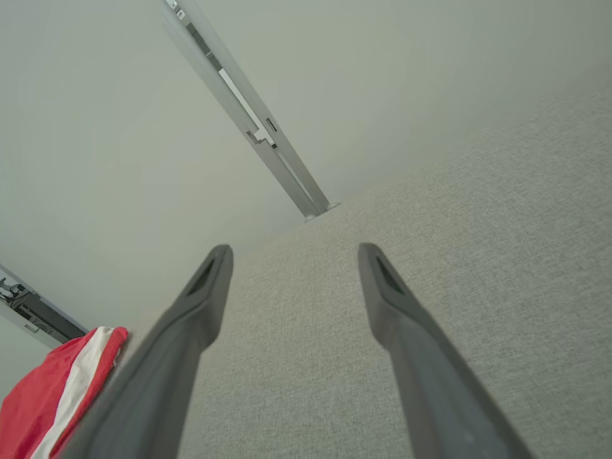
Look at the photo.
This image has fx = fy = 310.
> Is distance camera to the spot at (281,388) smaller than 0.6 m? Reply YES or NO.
YES
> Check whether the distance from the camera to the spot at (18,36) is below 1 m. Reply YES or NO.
YES
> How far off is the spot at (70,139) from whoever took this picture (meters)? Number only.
0.735
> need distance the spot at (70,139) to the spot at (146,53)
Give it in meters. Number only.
0.307
